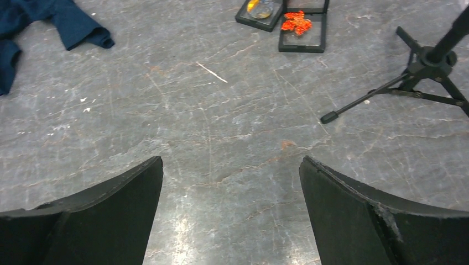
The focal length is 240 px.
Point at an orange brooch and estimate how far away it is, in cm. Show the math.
Pixel: (297, 22)
Endpoints: (285, 18), (310, 27)
Size in the image = √((310 - 285)² + (27 - 18)²) = 27 px
Physical size ≈ 4.2 cm
Depth = focal length × physical size / size in the image = 240 × 4.2 / 27 = 37.3 cm
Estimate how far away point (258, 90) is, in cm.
35.8
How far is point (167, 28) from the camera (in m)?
0.435
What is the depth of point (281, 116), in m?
0.337
